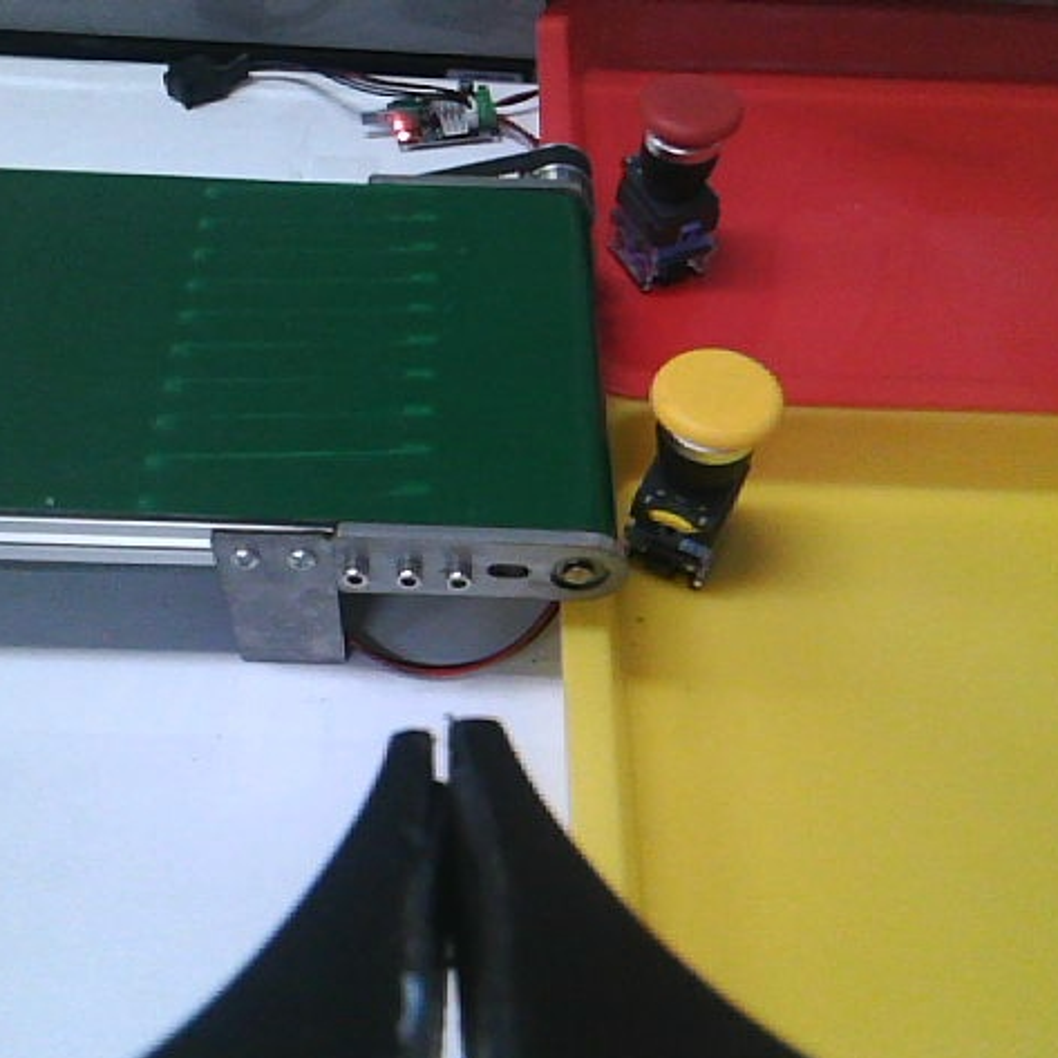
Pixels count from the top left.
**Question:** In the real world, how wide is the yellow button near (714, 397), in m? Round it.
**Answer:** I'd put it at 0.04 m.

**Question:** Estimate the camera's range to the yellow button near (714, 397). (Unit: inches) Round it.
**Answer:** Roughly 13 in.

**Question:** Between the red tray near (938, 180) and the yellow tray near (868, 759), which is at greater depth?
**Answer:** The red tray lies farther out.

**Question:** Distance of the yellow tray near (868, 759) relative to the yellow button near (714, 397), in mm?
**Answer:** About 120 mm apart.

